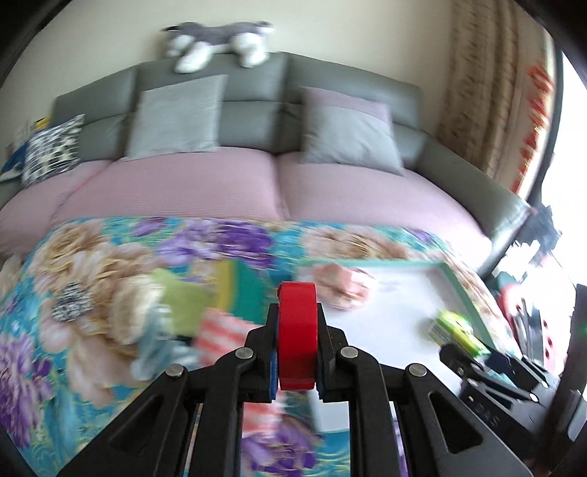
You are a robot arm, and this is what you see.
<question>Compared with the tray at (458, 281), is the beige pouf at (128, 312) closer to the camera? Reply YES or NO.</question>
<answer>YES</answer>
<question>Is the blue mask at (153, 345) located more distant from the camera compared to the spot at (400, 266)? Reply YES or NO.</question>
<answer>NO</answer>
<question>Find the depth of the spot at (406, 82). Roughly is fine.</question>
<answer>about 88 centimetres</answer>
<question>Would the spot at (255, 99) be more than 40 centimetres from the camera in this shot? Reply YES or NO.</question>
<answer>YES</answer>
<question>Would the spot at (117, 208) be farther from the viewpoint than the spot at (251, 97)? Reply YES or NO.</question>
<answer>NO</answer>
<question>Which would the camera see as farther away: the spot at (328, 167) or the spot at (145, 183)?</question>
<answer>the spot at (328, 167)</answer>
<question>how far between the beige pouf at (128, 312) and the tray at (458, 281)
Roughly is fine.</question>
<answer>about 48 centimetres</answer>
